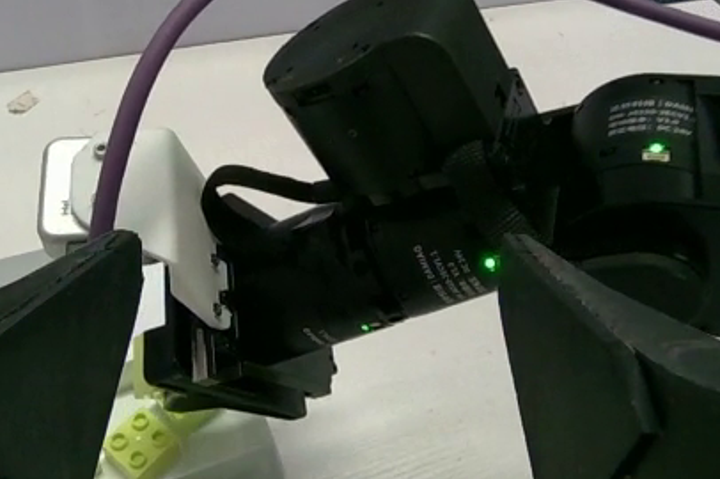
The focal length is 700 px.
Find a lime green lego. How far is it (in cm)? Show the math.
Pixel: (139, 447)
Endpoints: (120, 426), (166, 471)
Span in the image = sqrt((166 - 120)^2 + (471 - 426)^2) = 64 px
Real span ≈ 3.8 cm
Depth = focal length * real span / span in the image = 700 * 3.8 / 64 = 41.6 cm
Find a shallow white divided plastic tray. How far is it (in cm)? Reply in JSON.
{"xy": [231, 469], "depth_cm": 41.2}
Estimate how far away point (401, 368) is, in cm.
47.8
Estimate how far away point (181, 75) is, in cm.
67.8
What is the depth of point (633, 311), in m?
0.099
